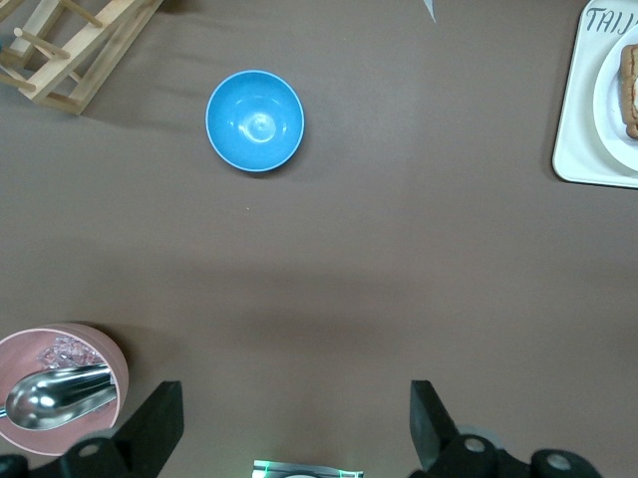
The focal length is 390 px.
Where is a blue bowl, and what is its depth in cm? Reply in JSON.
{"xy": [253, 112], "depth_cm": 55.8}
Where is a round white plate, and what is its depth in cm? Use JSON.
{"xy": [608, 119], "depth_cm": 57.7}
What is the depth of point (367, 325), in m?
0.627
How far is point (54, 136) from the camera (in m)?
0.573
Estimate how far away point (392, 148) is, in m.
0.582
